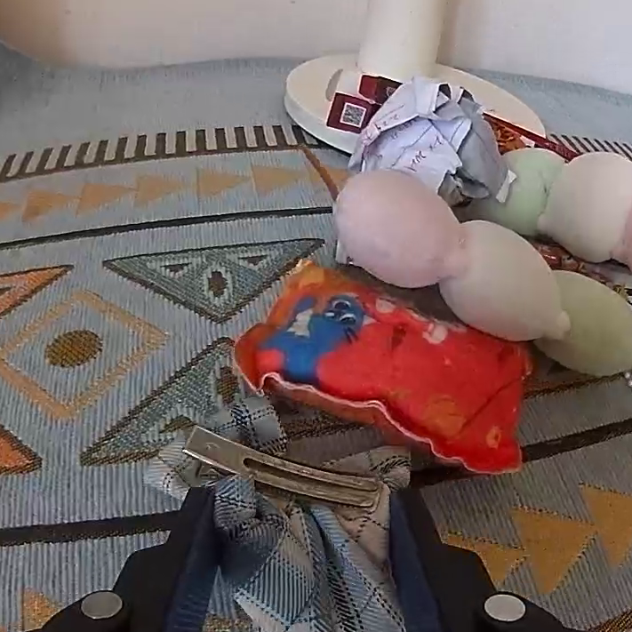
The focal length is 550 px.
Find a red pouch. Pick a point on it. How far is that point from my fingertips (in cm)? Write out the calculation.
Where the fingertips would meet: at (299, 504), depth ≈ 13.1 cm
Red pouch: at (342, 348), depth ≈ 14.9 cm
Ahead = object depth - fingertip depth = 14.9 - 13.1 = 1.8 cm
Right of the fingertips ≈ 1.2 cm
Down from the fingertips ≈ -3.8 cm
Distance = sqrt(ahead^2 + right^2 + down^2) = sqrt(1.8^2 + 1.2^2 + (-3.8)^2) = 4.4 cm
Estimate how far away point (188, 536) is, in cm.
9.6
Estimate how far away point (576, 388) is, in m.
0.176
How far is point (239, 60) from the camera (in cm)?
34.4
